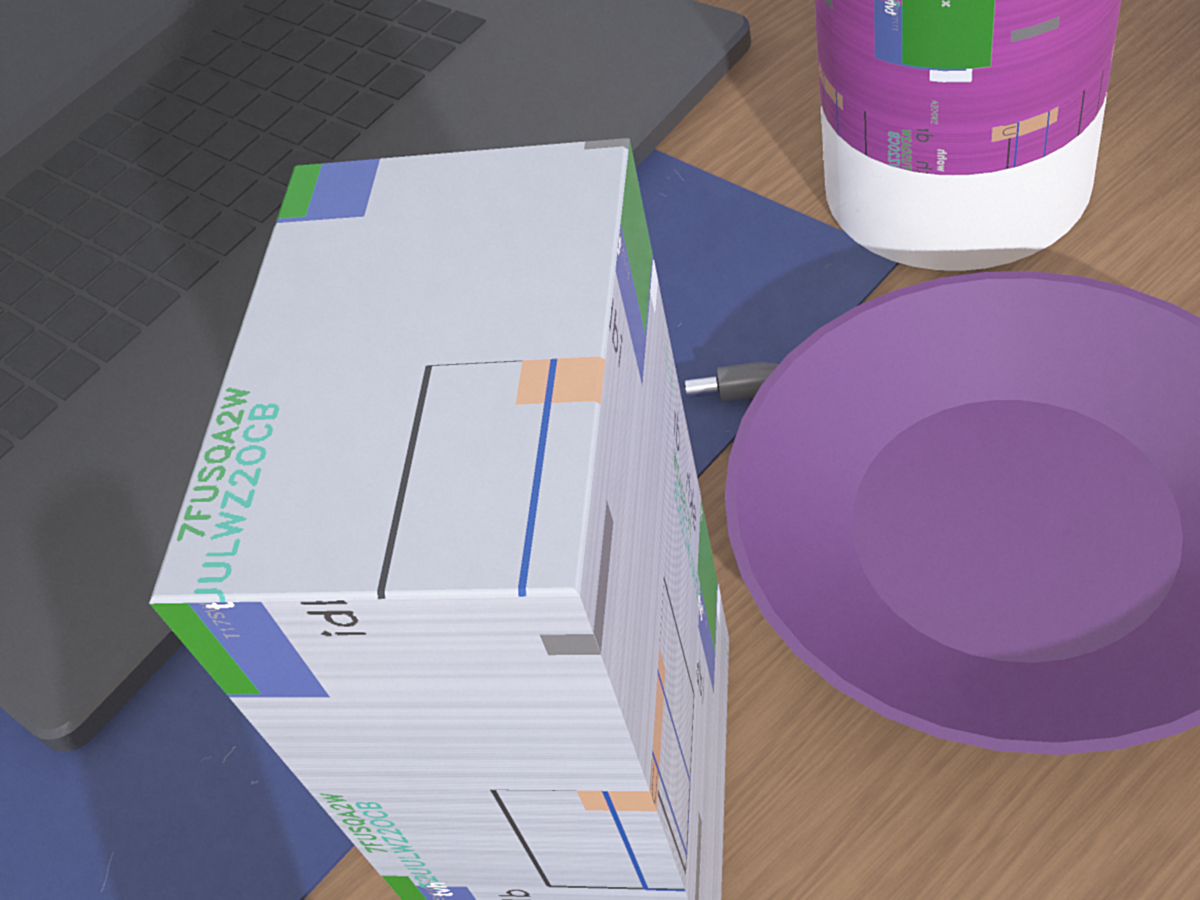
Camera distance of the plate seen at (986, 510)?

The camera sees the plate seen at (986, 510) at a depth of 368 millimetres.

How far off is the spot at pixel (318, 825) from whoever took this picture?

The camera sees the spot at pixel (318, 825) at a depth of 348 millimetres.

How much more depth does the plug seen at (731, 381) have than the spot at pixel (845, 746)?

Seen from the camera, the plug seen at (731, 381) lies further off than the spot at pixel (845, 746) by about 65 millimetres.

